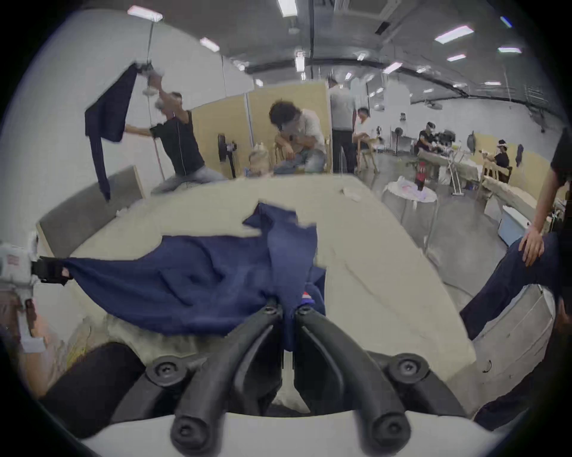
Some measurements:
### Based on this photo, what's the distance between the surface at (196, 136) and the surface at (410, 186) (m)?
About 2.455 m

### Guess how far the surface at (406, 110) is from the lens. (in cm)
About 501.0 cm

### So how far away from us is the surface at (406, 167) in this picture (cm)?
About 358.7 cm

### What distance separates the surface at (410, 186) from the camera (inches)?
About 31.3 in

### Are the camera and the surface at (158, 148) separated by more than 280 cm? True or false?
False

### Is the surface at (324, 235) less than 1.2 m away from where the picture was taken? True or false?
True

